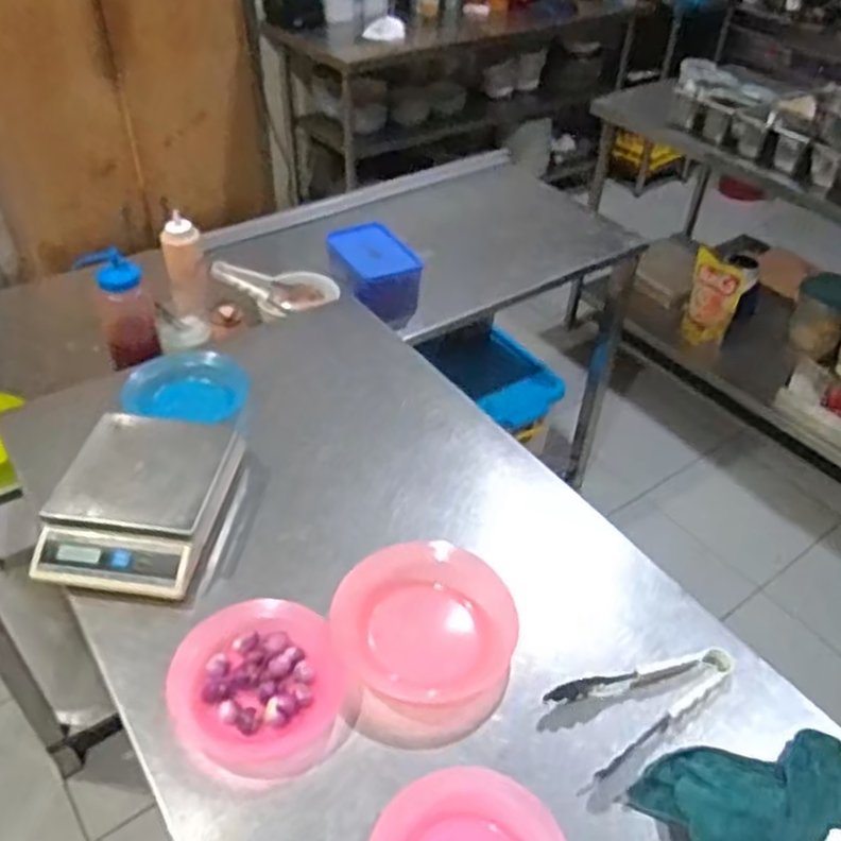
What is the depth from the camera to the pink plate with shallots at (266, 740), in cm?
78.0
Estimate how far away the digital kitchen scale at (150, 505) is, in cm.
90.5
